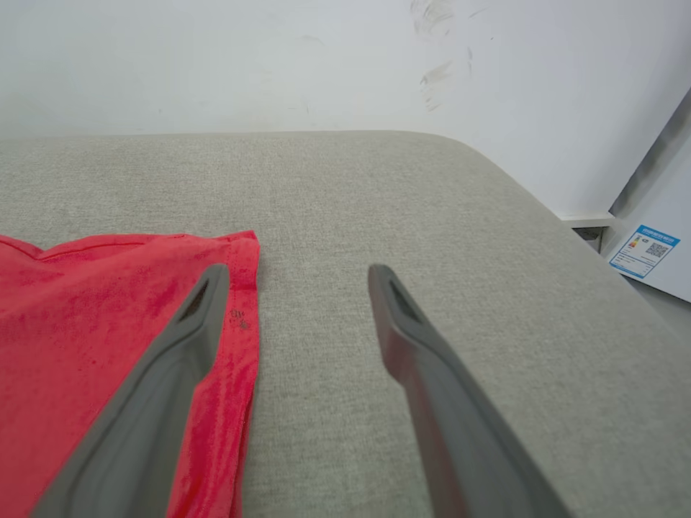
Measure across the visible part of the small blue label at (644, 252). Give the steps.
Actual size: about 8.4 cm
Opposite edges: (629, 237), (657, 264)
Size in pixels = sqrt((657 - 629)^2 + (264 - 237)^2) = 39 px
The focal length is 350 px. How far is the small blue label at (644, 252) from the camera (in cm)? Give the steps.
Depth = focal length * actual size / size in pixels = 350 * 8.4 / 39 = 75.4 cm
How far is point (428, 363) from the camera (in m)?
0.075
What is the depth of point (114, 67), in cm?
50.1
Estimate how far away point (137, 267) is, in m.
0.189
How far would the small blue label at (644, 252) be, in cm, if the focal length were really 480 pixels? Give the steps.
Depth = focal length * actual size / size in pixels = 480 * 8.4 / 39 = 103.4 cm
